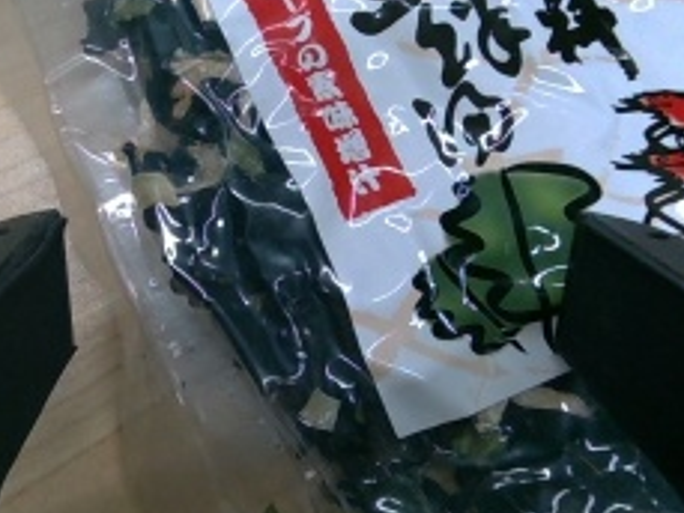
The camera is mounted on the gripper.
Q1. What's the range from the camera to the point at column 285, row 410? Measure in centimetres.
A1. 9.8 centimeters

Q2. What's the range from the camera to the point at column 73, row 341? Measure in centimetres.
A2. 10.6 centimeters

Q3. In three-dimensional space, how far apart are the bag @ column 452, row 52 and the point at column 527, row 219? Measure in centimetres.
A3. 3.1 centimeters

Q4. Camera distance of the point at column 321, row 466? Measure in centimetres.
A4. 9.9 centimeters

